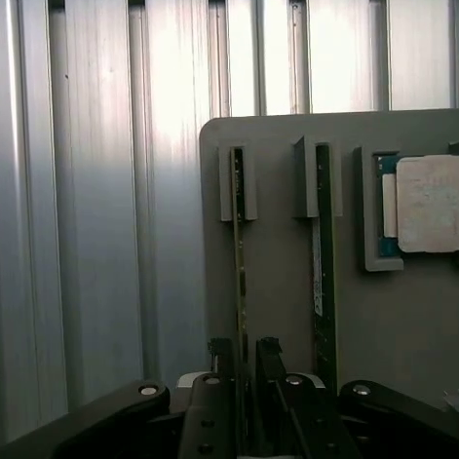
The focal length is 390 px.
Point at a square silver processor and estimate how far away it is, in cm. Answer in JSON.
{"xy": [439, 186], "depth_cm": 16.9}
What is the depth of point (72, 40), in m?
0.19
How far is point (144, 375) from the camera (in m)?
0.19
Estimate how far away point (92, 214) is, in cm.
19.1
